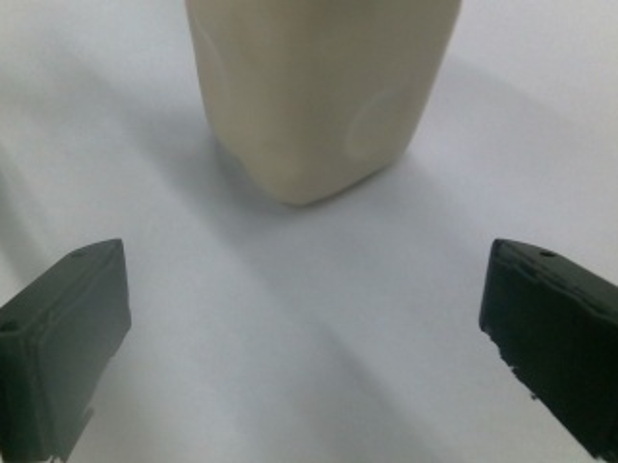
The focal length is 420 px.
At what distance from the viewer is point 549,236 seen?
0.617 feet

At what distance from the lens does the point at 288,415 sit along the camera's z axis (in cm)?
13.8

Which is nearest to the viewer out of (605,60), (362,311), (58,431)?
(58,431)

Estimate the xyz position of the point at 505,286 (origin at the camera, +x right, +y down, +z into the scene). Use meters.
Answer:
(0.041, 0.012, 0.093)

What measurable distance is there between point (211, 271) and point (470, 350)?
0.10 metres

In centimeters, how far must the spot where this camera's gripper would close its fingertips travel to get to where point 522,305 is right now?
5.2

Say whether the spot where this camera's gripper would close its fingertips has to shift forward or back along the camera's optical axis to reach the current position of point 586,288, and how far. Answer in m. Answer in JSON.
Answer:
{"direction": "back", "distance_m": 0.036}

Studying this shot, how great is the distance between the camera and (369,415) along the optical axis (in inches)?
5.51

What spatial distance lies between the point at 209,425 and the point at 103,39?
9.54 inches

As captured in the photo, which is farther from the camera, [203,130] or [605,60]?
[605,60]

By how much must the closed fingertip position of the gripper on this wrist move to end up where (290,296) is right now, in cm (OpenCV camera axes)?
(-0.5, 1.9, 5.0)

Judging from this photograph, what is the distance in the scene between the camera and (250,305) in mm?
159

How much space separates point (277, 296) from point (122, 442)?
0.236ft

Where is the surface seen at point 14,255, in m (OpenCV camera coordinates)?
(-0.123, 0.010, 0.163)

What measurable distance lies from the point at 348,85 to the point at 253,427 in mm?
114

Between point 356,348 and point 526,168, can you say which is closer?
point 356,348

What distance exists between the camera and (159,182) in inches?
7.51

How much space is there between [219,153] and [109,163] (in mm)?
54

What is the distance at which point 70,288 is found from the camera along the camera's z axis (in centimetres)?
7.0

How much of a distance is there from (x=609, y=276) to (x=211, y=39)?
179 millimetres

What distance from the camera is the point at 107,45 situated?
0.823 ft

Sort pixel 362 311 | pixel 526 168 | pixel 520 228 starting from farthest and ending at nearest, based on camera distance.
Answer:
pixel 526 168 → pixel 520 228 → pixel 362 311

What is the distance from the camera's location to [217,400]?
0.14 meters

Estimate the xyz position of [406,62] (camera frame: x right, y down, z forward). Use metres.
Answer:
(0.032, -0.056, 0.143)

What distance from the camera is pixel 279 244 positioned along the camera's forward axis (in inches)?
6.92

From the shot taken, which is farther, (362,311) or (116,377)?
(362,311)

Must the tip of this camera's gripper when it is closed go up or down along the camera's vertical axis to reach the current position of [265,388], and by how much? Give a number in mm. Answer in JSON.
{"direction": "down", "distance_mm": 47}
